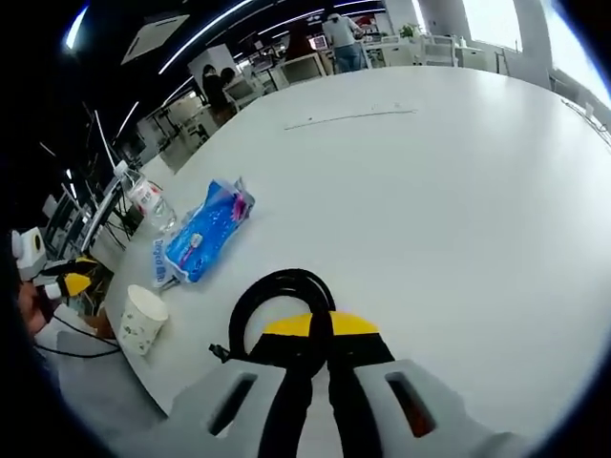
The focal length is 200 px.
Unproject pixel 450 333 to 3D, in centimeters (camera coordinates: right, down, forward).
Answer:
(9.8, 8.0, 10.5)

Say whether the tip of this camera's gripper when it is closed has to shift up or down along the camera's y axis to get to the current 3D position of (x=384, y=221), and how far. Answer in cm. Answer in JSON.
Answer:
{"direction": "up", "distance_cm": 5.7}

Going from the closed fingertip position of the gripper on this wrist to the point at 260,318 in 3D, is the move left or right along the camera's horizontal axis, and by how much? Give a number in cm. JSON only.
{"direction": "left", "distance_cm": 6.0}

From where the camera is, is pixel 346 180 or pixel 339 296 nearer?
pixel 339 296

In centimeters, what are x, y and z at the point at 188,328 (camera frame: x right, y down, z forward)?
(-14.6, 12.3, 17.7)

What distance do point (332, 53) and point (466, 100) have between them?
8.214 ft

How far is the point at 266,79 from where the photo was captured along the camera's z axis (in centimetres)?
296.3

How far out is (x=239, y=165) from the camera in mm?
390

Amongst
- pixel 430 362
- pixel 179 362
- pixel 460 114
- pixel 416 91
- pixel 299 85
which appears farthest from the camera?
pixel 299 85

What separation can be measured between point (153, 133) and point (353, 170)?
17.640ft

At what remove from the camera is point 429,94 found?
1.168 ft

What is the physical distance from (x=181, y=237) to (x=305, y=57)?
2.062 m

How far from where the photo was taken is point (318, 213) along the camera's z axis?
22.3 cm

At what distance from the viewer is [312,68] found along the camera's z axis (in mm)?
1608

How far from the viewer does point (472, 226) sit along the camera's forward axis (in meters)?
0.147

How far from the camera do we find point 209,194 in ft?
0.840

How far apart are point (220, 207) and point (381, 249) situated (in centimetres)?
20.7

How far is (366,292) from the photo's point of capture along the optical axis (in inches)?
5.94

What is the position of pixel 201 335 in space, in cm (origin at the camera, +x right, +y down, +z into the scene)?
(-12.1, 12.1, 16.8)

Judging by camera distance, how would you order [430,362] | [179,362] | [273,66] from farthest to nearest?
[273,66] > [179,362] > [430,362]

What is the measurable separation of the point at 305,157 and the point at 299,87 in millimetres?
691

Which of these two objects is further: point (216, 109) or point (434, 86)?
point (216, 109)

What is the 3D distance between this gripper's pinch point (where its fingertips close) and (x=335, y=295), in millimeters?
32

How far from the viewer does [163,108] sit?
3.275 meters

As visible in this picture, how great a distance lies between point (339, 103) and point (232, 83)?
255.6 cm

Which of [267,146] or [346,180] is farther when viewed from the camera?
[267,146]

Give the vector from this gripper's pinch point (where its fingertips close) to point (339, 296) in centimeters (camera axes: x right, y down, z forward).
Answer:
(0.9, 0.4, 2.9)
